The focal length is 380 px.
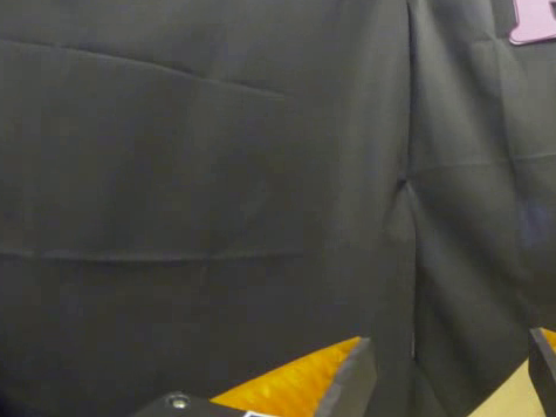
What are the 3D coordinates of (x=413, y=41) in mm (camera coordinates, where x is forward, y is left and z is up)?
(1123, -436, 664)

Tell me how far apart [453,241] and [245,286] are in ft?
1.857

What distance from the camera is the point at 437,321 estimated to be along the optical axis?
0.971m

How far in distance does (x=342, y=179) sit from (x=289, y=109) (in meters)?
0.244

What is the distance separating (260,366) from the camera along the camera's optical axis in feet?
2.475

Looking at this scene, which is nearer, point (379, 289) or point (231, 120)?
point (231, 120)

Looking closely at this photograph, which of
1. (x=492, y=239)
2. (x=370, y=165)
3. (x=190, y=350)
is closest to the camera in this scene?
(x=190, y=350)

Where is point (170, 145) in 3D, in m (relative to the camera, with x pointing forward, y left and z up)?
(0.731, 0.226, 0.127)

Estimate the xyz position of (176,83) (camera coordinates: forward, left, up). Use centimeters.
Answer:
(74.0, 23.6, 27.2)

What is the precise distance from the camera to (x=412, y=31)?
114.0 cm

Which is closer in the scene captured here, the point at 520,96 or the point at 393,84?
the point at 520,96

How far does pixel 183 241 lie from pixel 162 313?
0.539 ft

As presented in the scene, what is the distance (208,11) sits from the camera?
2.562 feet

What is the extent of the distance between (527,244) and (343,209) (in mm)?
479

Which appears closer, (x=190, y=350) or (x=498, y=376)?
(x=190, y=350)

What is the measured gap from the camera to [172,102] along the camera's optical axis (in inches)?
28.96

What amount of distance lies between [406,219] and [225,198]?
0.567 meters

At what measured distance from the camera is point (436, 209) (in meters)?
0.967

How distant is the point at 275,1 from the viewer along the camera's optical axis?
2.913 feet

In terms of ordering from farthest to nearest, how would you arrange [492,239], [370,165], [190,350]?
[370,165] → [492,239] → [190,350]

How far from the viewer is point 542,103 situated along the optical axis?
0.748 metres

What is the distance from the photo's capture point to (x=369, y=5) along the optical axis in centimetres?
109.5

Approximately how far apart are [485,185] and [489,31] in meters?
0.576
